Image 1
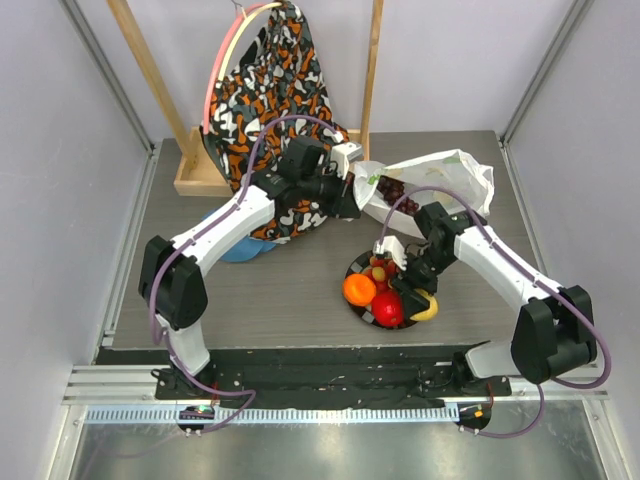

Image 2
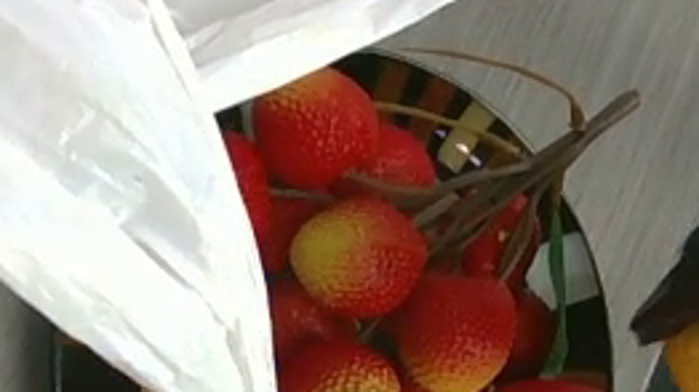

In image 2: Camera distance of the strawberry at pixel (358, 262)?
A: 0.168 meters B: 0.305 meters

B

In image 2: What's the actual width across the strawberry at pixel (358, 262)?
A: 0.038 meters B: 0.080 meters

A

